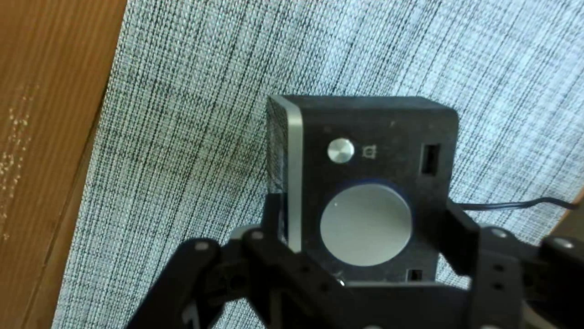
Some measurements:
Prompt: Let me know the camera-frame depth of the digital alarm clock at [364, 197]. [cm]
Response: Estimated at 14.0 cm.

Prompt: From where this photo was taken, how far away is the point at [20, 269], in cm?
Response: Estimated at 24.2 cm.

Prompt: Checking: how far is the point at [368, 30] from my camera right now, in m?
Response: Somewhere near 0.207 m.

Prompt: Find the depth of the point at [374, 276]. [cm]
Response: It's roughly 15.2 cm from the lens.

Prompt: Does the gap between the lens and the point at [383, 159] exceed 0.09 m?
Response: Yes.

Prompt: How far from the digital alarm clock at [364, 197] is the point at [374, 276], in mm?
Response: It comes to 40 mm.

